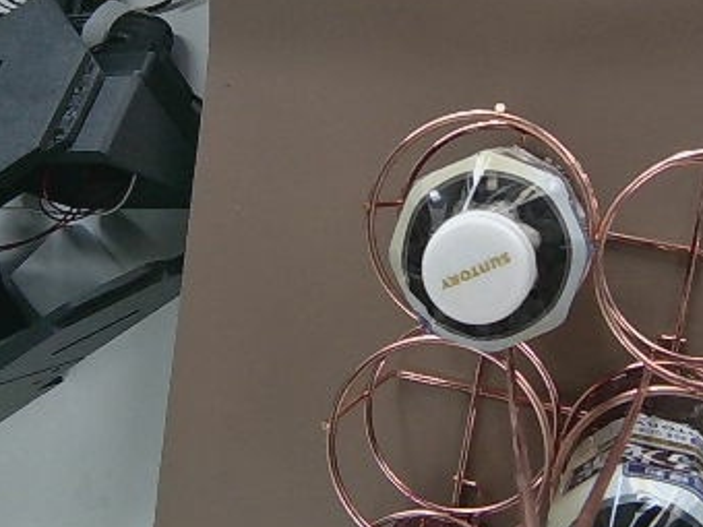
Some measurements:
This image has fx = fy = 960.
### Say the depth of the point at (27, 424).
64.0 cm

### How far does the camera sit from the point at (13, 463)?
64.4 cm

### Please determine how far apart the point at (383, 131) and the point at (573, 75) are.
9.7 cm

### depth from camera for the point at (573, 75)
45.2 cm

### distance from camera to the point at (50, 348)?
50.8 cm

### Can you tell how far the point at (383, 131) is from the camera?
47.6 cm

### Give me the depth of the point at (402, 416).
48.3 cm

